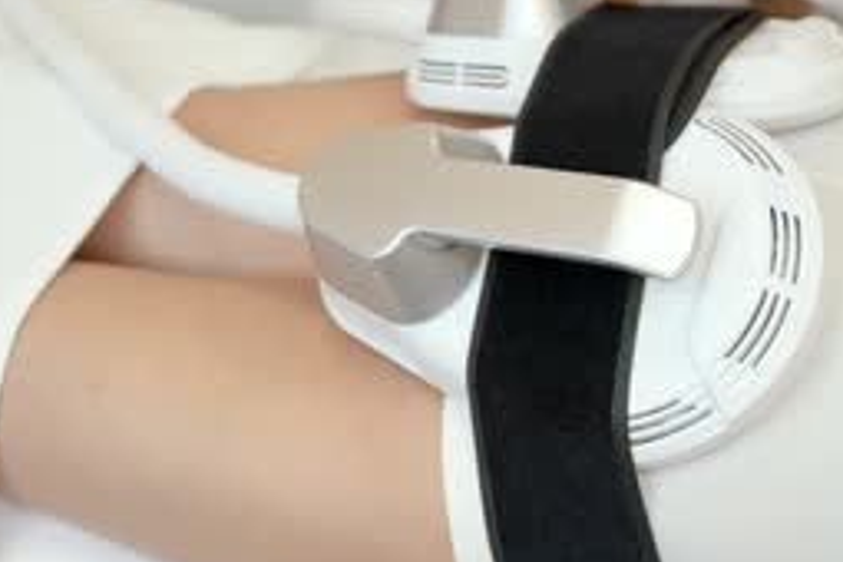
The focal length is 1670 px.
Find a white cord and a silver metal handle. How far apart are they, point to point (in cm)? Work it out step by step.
White cord: at (117, 100), depth ≈ 99.9 cm
Silver metal handle: at (464, 209), depth ≈ 77.5 cm
Offset across the image ≈ 22.0 cm
Depth offset = 99.9 - 77.5 = 22.4 cm
Total distance = sqrt(offset across the image^2 + depth offset^2) = sqrt(22.0^2 + 22.4^2) = 31.4 cm
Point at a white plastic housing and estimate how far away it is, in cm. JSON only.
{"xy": [679, 315], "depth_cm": 78.4}
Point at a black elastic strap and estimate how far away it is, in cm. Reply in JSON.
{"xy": [583, 335], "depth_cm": 78.8}
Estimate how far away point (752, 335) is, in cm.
76.6
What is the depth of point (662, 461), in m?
0.793
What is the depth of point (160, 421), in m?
0.909
